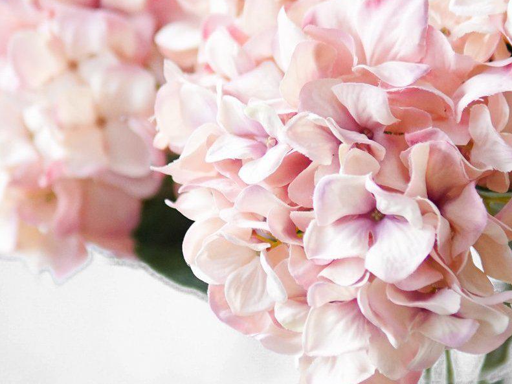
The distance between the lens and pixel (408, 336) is 66.1 cm.
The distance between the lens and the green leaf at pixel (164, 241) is 83.1 cm.
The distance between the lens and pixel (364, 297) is 65.0 cm.
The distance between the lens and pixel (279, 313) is 67.2 cm.
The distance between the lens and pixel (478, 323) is 66.5 cm.
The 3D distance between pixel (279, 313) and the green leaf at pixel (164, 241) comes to 17.0 cm.
